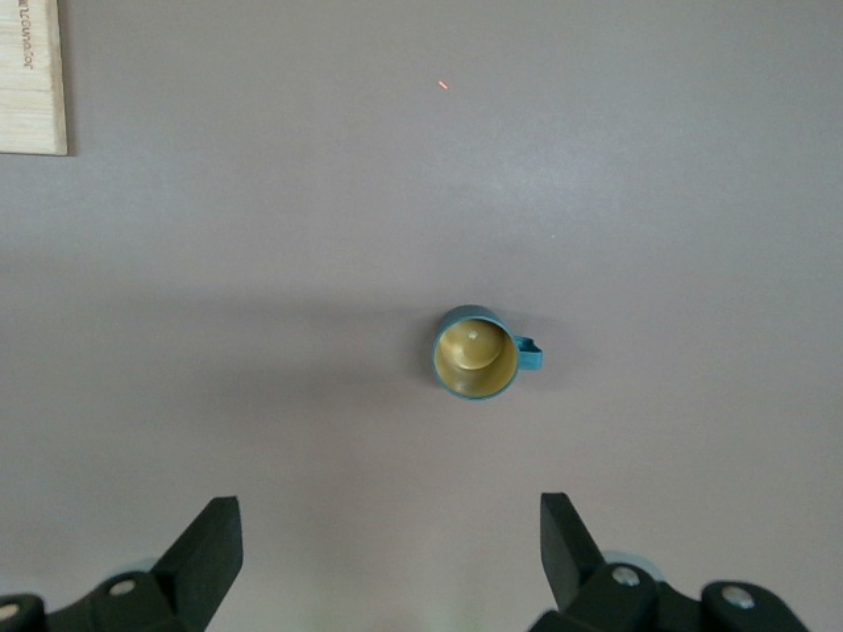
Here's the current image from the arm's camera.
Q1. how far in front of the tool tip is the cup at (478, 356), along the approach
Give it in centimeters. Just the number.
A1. 40.2

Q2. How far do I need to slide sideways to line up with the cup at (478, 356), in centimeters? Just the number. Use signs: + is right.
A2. 7.5

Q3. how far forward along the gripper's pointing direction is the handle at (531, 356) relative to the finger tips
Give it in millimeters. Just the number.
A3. 322

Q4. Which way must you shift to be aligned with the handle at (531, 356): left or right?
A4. right

